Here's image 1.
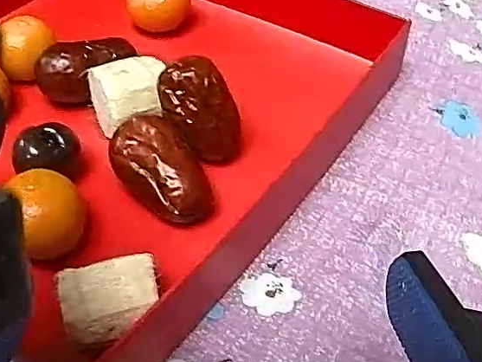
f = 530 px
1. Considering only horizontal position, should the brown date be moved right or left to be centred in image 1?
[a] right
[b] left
[a]
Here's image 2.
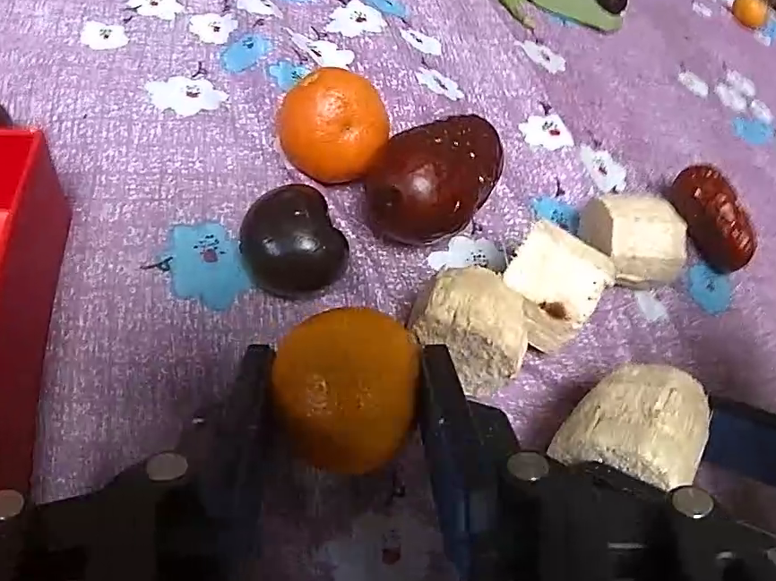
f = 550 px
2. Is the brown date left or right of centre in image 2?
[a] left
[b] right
[b]
